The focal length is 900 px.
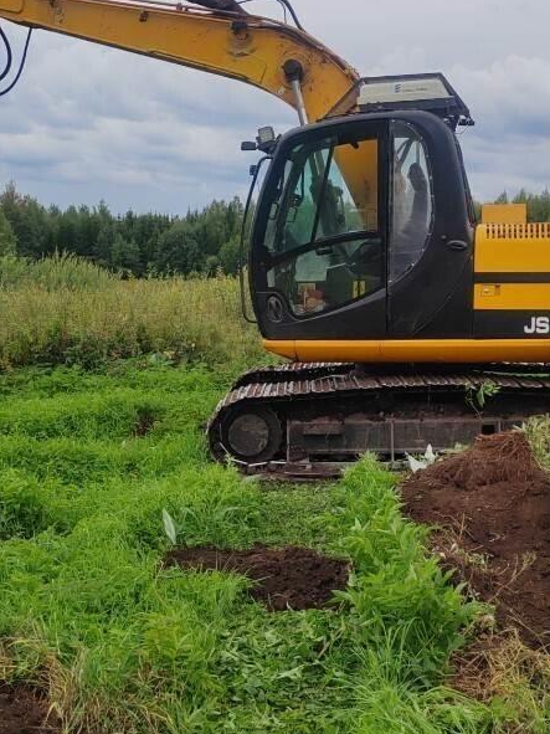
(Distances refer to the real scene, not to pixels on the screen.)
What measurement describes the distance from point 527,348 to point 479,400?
0.54 meters

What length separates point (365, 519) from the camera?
4880 mm

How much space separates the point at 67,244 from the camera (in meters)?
41.7

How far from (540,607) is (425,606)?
0.85 meters

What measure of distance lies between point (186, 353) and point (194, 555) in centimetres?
745

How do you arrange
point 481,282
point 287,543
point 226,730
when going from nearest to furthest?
1. point 226,730
2. point 287,543
3. point 481,282

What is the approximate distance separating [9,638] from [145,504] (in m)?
1.71

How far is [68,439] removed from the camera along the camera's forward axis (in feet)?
24.8

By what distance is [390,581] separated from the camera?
3660mm

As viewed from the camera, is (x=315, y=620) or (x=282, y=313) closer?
(x=315, y=620)

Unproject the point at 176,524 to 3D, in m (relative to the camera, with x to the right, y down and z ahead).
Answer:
(-0.55, 0.89, 5.03)

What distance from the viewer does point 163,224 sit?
4159 cm

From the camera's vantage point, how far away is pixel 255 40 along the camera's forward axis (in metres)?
7.68

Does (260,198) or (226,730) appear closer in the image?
(226,730)

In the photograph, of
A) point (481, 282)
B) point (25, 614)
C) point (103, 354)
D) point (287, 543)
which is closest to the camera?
point (25, 614)

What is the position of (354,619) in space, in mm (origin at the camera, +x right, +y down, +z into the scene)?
(330, 1049, 3699)

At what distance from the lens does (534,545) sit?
461 centimetres

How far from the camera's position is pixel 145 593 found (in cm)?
402

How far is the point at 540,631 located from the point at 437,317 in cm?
348

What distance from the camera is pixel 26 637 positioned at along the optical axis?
140 inches

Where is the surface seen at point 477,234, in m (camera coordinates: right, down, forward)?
(1.53, -1.00, 6.87)

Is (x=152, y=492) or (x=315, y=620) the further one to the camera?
(x=152, y=492)

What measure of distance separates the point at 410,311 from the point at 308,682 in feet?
13.1
